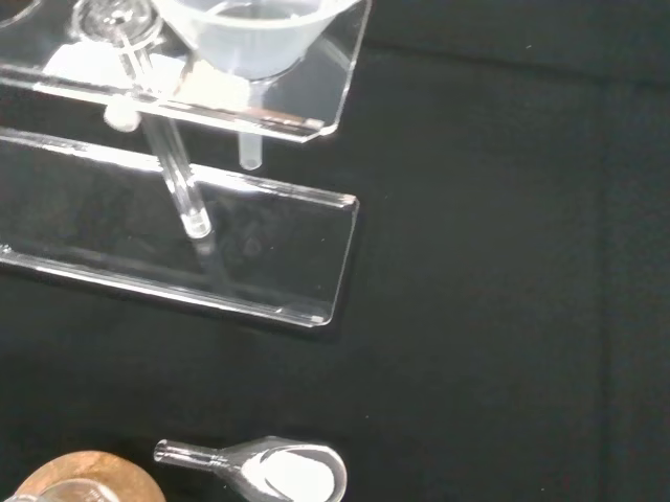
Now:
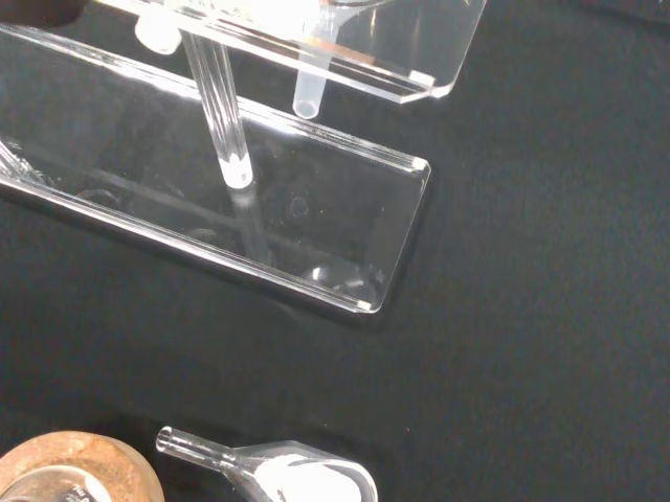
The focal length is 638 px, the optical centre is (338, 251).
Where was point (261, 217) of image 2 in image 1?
[221, 259]
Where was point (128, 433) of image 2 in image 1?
[130, 452]
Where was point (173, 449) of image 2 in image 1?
[169, 457]
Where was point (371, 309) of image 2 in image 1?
[323, 321]
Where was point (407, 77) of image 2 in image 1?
[305, 124]
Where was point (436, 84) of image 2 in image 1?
[324, 125]
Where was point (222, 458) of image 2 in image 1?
[211, 459]
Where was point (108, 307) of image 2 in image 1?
[99, 351]
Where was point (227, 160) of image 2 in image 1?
[187, 215]
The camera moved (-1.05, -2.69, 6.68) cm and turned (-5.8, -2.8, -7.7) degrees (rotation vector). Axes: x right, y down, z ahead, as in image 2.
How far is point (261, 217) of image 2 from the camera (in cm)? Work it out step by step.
In image 1: (221, 259)
Lens distortion: small
Corrected for the turn = (221, 259) rotated by (5.8, 2.8, 7.7) degrees = (257, 181)
Shift in y = 181 - 217 = -36 px
Pixels from centre = 181 - 251 = -70 px
Depth = (focal length × move down - pixels from centre × move ahead) / shift = (638 × (-2.69) - (-70) × 6.68) / (-36) = (-1716.22 - (-467.6)) / (-36) = -1248.62 / (-36) = 34.7 cm
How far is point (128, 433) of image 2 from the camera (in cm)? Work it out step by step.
In image 1: (130, 452)
Lens distortion: small
Corrected for the turn = (130, 452) rotated by (5.8, 2.8, 7.7) degrees = (149, 355)
Shift in y = 355 - 433 = -78 px
Pixels from centre = 355 - 251 = 104 px
Depth = (focal length × move down - pixels from centre × move ahead) / shift = (638 × (-2.69) - 104 × 6.68) / (-78) = (-1716.22 - 694.72) / (-78) = -2410.94 / (-78) = 30.9 cm
